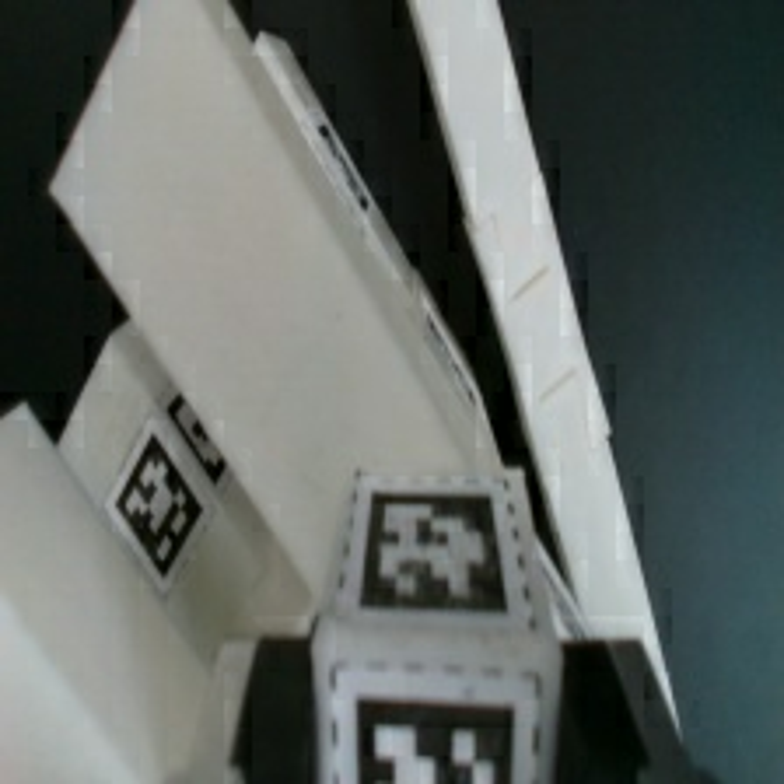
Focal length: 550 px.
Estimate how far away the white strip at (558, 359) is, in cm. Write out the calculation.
True size ≈ 2.2 cm
Edge pixels: (512, 372), (586, 352)
Size in the image = √((586 - 512)² + (372 - 352)²) = 77 px
Depth = focal length × true size / size in the image = 550 × 2.2 / 77 = 15.7 cm
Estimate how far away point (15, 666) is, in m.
0.106
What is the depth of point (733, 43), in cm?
18.1
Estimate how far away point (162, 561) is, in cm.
18.1
